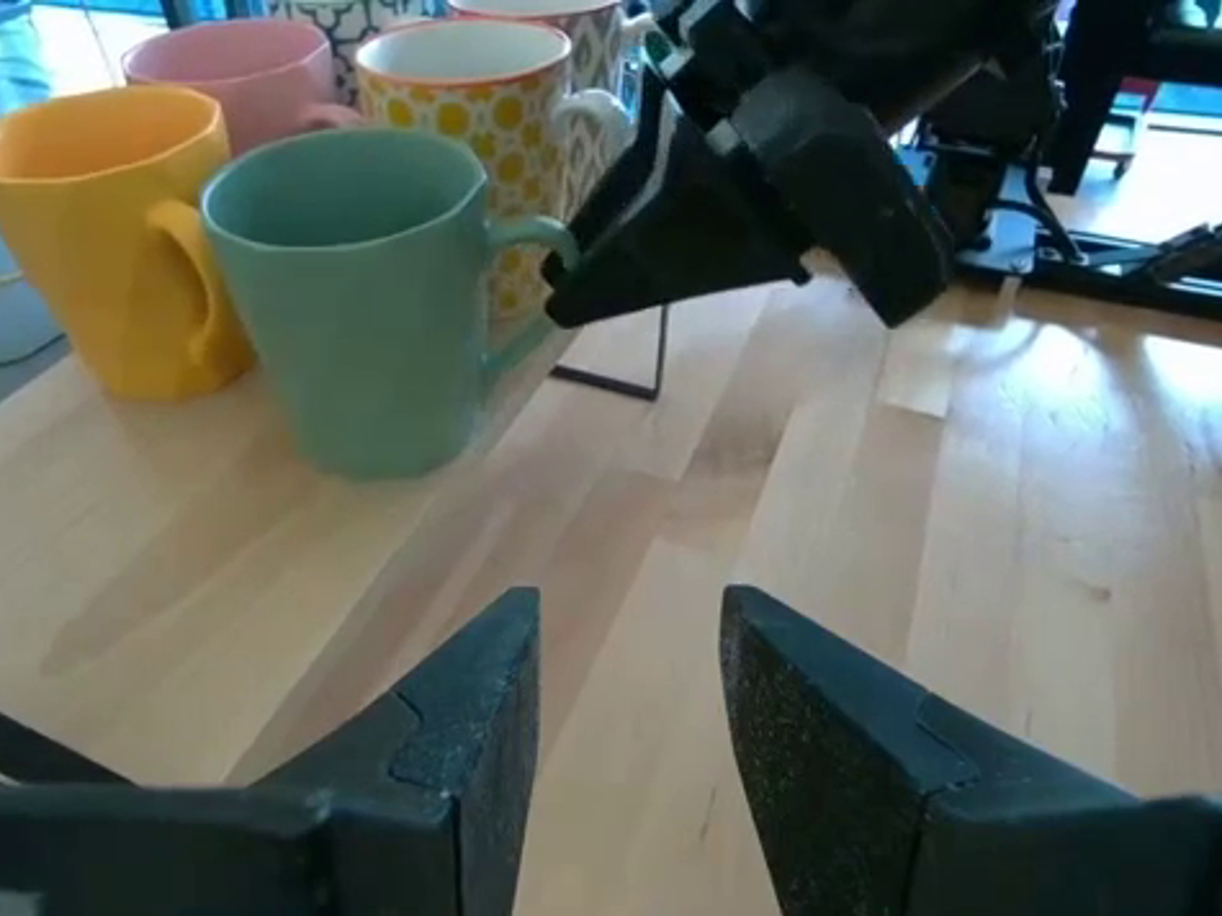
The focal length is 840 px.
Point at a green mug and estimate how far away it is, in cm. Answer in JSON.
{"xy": [333, 204], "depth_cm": 30.2}
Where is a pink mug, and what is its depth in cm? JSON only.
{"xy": [243, 52], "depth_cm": 37.7}
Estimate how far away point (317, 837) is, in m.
0.04
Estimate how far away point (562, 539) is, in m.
0.48
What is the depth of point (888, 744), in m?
0.07
